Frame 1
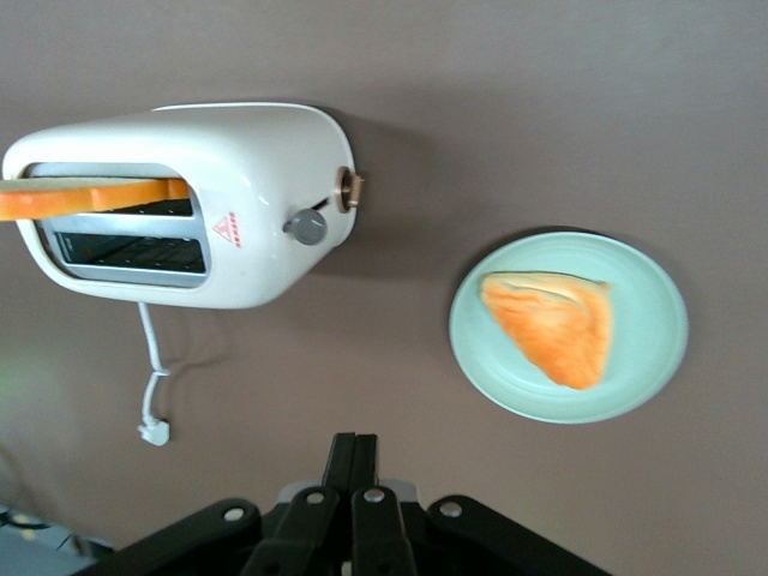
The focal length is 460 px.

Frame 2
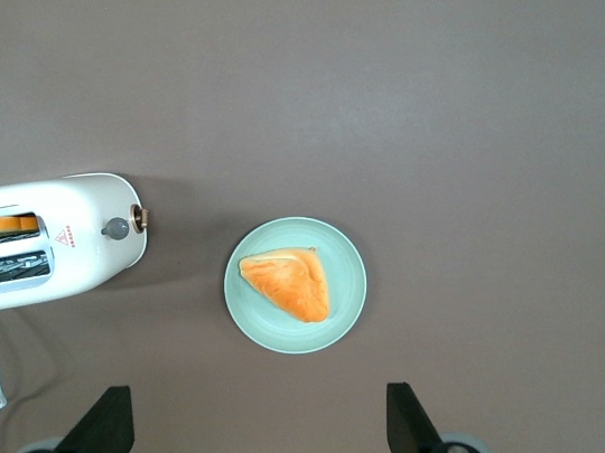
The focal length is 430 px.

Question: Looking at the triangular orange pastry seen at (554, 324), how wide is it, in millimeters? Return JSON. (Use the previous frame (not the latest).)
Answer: {"estimate_mm": 103}

